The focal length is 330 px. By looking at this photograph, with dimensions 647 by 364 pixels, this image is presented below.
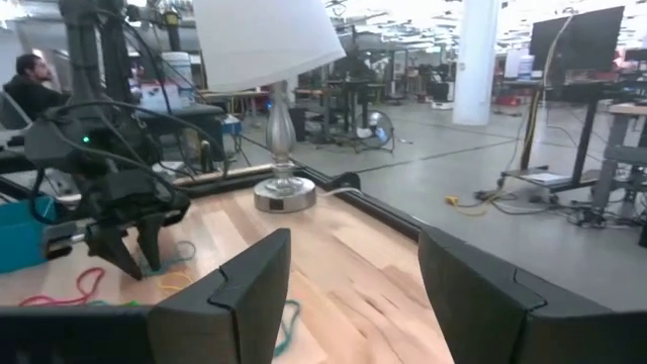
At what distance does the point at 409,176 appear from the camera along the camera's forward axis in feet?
11.77

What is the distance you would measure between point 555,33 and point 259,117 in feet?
12.79

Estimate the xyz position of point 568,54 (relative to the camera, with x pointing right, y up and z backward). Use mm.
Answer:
(2078, 1105, -2764)

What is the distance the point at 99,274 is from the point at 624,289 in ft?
7.67

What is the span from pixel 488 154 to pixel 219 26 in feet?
14.49

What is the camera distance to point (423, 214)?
2677 millimetres

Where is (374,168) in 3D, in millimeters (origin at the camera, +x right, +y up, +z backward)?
(590, 183, -3896)

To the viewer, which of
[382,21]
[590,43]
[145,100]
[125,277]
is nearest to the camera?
[125,277]

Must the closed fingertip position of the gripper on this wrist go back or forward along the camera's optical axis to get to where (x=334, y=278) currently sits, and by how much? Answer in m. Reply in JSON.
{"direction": "forward", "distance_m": 0.315}

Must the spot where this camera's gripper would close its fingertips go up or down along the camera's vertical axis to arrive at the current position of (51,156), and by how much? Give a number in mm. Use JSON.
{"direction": "up", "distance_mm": 51}

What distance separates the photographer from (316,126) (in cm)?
505.7

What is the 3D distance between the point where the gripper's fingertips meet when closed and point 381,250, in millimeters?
397

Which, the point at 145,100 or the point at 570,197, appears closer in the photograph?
the point at 145,100

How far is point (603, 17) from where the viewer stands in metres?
2.52

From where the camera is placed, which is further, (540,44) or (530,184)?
(530,184)

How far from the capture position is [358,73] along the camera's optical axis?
4.70 meters

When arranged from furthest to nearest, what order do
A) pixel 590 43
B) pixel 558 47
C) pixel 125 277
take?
pixel 558 47, pixel 590 43, pixel 125 277

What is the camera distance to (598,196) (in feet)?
8.35

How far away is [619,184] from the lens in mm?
2617

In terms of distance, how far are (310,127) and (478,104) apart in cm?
235.7

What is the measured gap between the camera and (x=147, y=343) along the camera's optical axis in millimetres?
36

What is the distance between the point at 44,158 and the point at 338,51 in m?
0.42

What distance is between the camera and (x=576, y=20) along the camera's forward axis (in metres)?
2.67

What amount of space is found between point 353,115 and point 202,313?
4812 millimetres

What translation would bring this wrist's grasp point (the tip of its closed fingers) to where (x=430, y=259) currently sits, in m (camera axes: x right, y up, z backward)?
(0.021, -0.004, 0.012)

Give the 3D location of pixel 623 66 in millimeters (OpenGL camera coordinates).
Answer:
(2455, 967, -2674)

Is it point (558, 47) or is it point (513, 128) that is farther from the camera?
point (513, 128)
